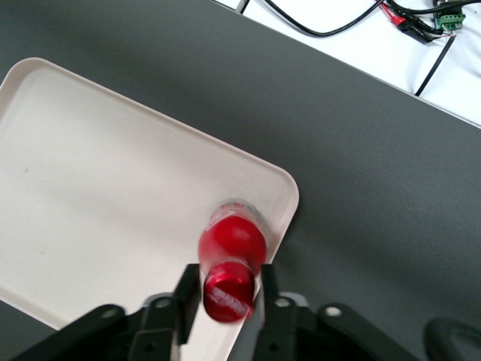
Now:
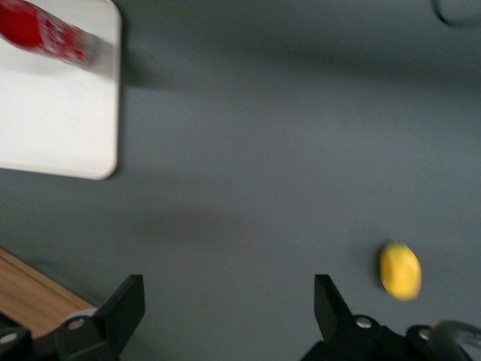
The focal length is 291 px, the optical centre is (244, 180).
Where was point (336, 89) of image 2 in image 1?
out of view
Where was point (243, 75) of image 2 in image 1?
[429, 324]
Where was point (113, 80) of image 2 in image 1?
hidden
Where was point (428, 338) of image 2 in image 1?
on the gripper
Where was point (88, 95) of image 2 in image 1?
hidden
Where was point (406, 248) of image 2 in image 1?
out of view
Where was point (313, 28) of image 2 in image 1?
out of view
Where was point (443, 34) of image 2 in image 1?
out of view
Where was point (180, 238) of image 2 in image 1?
out of view
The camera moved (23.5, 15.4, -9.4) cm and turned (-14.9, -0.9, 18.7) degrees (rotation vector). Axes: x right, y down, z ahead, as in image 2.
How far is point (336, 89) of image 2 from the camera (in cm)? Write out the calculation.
Match in image 1: out of view, so can't triangulate
Depth ≈ 42.5 cm
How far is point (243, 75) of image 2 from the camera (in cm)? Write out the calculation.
Match in image 1: (429, 324)
Lens distortion: small
With the camera's turn undone = (429, 324) rotated by (14.9, 0.9, -18.7) degrees = (447, 179)
Disparity in x = 447 - 243 = 204 px
Pixels from centre = 447 - 244 = 203 px
Depth = (focal length · move right - pixels from centre · move ahead) / disparity = (291 · 23.5 - 203 · (-9.4)) / 204 = (6838.5 - (-1908.2)) / 204 = 8746.7 / 204 = 42.9 cm
